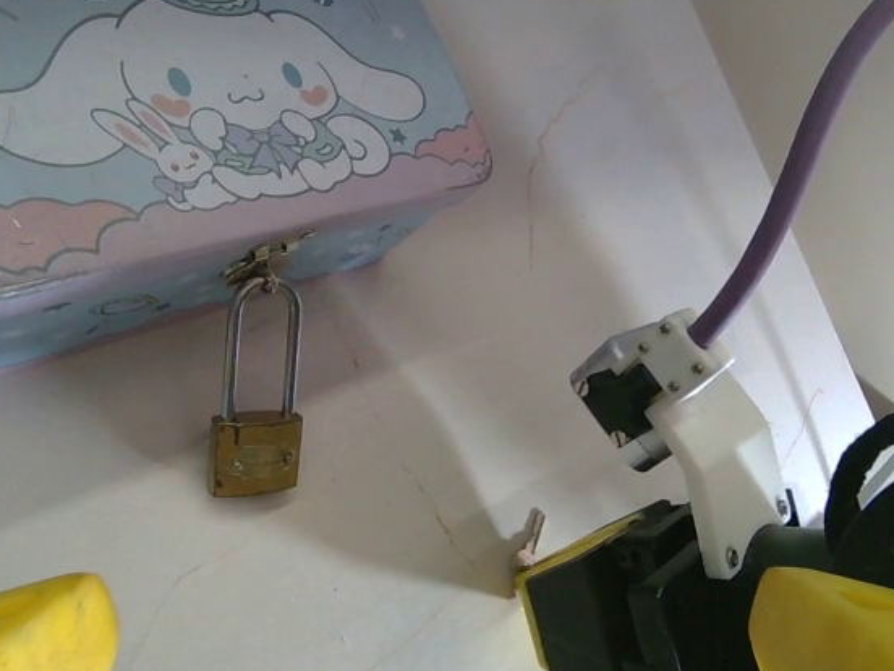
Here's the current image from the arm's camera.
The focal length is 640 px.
Which is farther from the tips of the gripper's fingers, the key @ [530, 535] or the pastel cartoon tin @ [148, 141]?

The key

Is the key @ [530, 535] to the left or right of the brass padlock @ [256, 453] in the image?

Right

On screen, must the brass padlock @ [256, 453] move down or up to reach the pastel cartoon tin @ [148, 141]?

Up

Would moving the gripper ahead by 200 mm carry its fingertips past the brass padlock @ [256, 453]?

Yes

